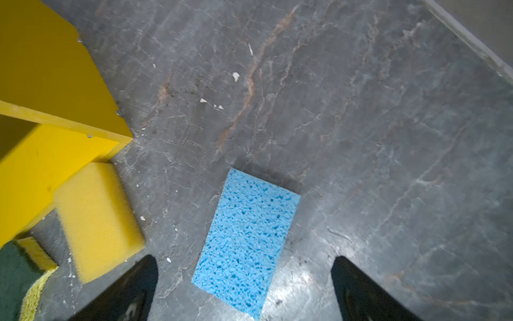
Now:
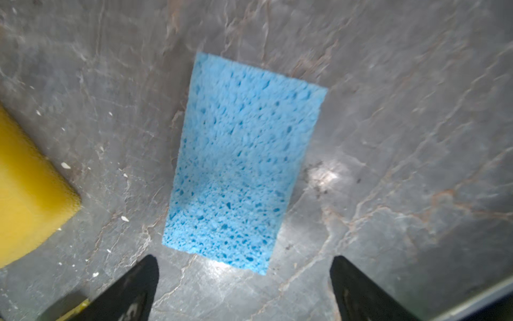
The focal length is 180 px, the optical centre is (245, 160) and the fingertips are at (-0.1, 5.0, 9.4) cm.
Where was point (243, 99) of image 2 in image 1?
[252, 195]
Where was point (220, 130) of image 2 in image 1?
[238, 211]
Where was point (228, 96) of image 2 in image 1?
[244, 193]
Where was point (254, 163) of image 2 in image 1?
[256, 234]
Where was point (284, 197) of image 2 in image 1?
[274, 260]
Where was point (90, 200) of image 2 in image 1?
[151, 243]
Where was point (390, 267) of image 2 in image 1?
out of view
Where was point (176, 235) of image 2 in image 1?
[201, 277]
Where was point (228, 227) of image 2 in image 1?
[236, 277]
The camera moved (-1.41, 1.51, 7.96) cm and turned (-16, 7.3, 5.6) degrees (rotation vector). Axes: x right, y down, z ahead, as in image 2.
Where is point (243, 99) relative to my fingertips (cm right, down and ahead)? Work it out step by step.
Same point in image 1: (252, 195)
Lens distortion: small, but non-square pixels can throw off triangulation
Estimated depth ≈ 10.5 cm
Right of the camera ≈ -0.2 cm
Down from the camera ≈ -3.3 cm
Offset = (right, down, depth) − fingertips = (-0.2, -3.3, 10.5) − (-0.1, 5.0, 9.4) = (-0.1, -8.3, 1.1) cm
Would closing now pinch that exact spot? no
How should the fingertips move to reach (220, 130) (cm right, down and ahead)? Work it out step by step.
Same point in image 1: (238, 211)
Lens distortion: small, but non-square pixels can throw off triangulation
Estimated depth ≈ 10.9 cm
Right of the camera = (x − centre x) × depth ÷ focal length = (220 − 245) × 10.9 ÷ 180 = -1.5 cm
Down from the camera = (y − centre y) × depth ÷ focal length = (130 − 160) × 10.9 ÷ 180 = -1.8 cm
Offset = (right, down, depth) − fingertips = (-1.5, -1.8, 10.9) − (-0.1, 5.0, 9.4) = (-1.4, -6.8, 1.5) cm
Would closing now pinch that exact spot? no
